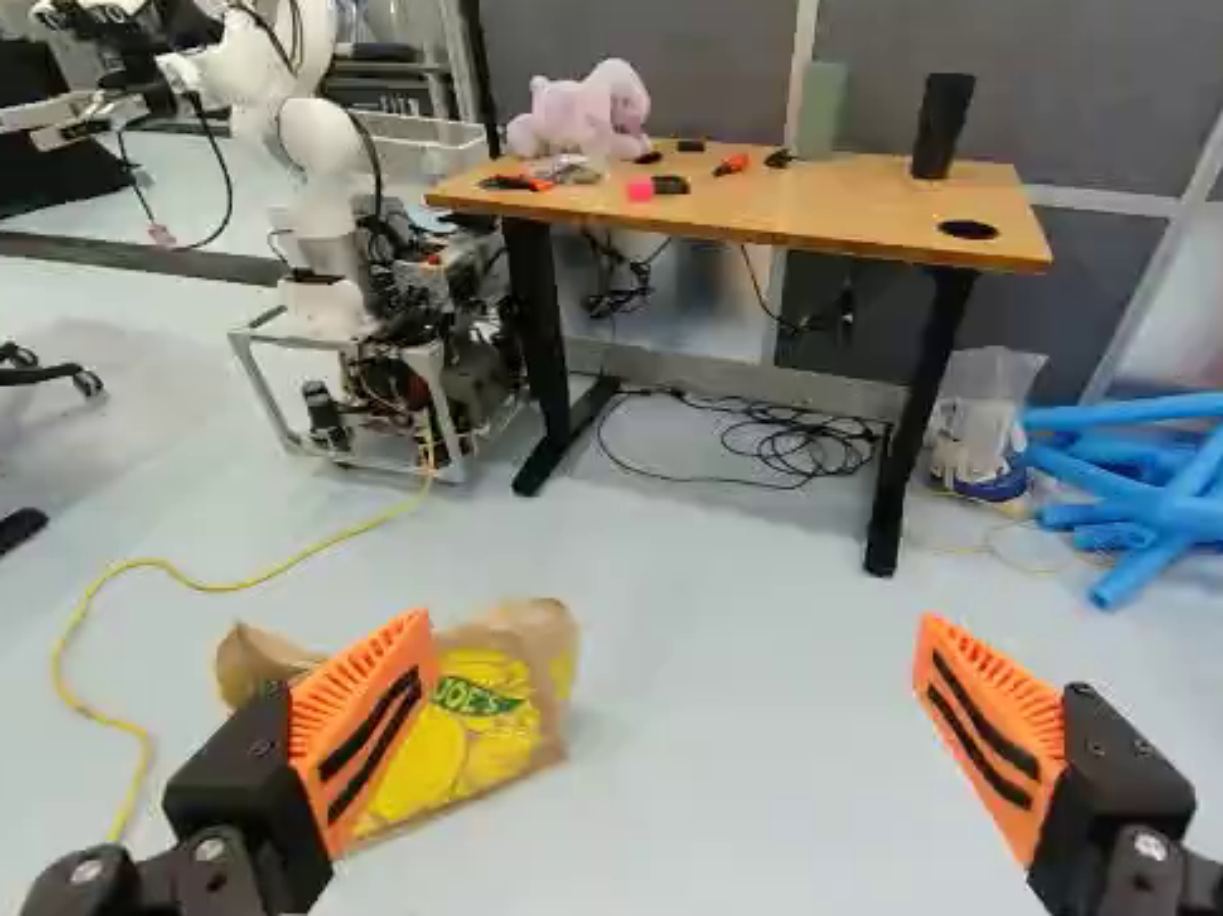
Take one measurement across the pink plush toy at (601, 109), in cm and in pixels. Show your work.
Real size ≈ 23.9 cm
Edges: (530, 109), (649, 109)
Size in pixels = 649 - 530 = 119 px
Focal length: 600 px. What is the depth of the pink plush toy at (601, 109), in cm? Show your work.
Distance = focal length · real size / size in pixels = 600 · 23.9 / 119 = 120.5 cm
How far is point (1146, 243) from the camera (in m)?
1.245
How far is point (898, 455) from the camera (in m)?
1.308
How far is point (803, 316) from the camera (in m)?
1.601
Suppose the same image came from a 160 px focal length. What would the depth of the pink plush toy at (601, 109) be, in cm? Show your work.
Distance = focal length · real size / size in pixels = 160 · 23.9 / 119 = 32.1 cm
